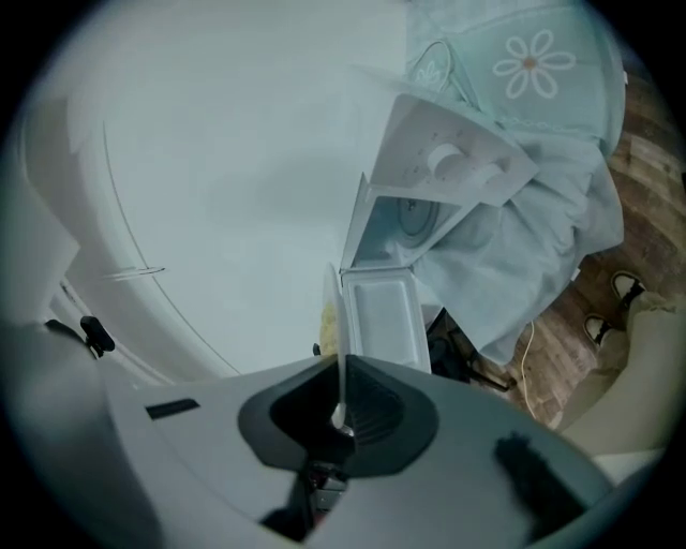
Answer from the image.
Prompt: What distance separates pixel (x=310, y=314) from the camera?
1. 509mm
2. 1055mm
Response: 2

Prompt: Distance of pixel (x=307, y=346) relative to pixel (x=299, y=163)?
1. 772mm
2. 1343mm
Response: 2

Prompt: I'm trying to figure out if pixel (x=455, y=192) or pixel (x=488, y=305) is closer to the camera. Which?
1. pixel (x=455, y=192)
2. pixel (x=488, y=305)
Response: 1

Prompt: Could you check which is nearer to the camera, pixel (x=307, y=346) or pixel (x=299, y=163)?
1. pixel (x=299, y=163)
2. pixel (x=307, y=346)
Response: 1

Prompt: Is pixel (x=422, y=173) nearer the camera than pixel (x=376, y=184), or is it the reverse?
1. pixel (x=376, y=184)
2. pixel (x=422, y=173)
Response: 2

